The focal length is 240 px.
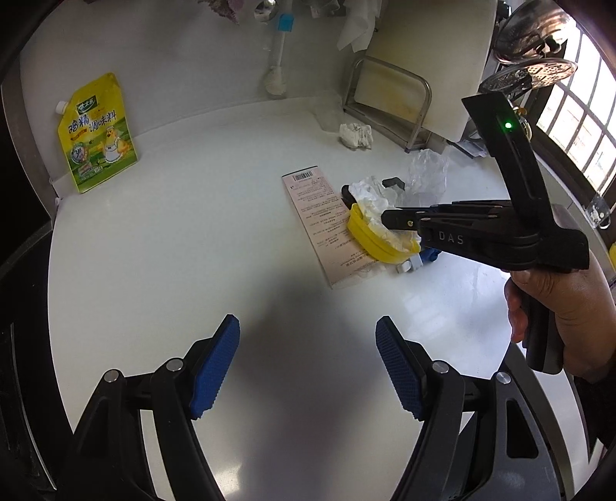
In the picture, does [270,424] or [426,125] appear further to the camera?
[426,125]

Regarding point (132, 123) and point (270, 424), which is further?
point (132, 123)

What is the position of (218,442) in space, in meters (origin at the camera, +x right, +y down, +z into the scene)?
(-0.070, 0.143, 0.132)

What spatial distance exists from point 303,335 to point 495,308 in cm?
26.4

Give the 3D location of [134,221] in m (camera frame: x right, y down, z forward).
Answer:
(-0.220, -0.046, 0.237)

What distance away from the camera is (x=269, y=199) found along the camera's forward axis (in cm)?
28.8

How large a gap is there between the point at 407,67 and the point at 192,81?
412 mm

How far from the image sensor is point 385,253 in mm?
208

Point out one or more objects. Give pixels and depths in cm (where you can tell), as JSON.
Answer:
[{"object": "yellow seasoning pouch", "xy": [96, 135]}, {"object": "white counter", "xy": [193, 246], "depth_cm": 23.1}, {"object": "pink printed carton", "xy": [323, 227], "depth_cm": 25.4}, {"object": "bowl", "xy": [369, 239], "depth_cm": 20.9}]

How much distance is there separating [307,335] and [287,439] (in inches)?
3.65

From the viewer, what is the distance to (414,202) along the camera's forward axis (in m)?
0.242

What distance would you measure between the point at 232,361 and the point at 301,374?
2.27 inches

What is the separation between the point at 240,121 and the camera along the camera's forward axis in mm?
405

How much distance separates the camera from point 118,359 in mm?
148

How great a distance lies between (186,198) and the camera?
27.0 centimetres

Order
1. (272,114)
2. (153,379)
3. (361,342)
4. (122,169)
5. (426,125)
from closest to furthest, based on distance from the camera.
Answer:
(153,379), (361,342), (122,169), (426,125), (272,114)

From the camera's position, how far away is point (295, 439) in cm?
14.4

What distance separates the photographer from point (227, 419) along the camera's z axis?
145mm
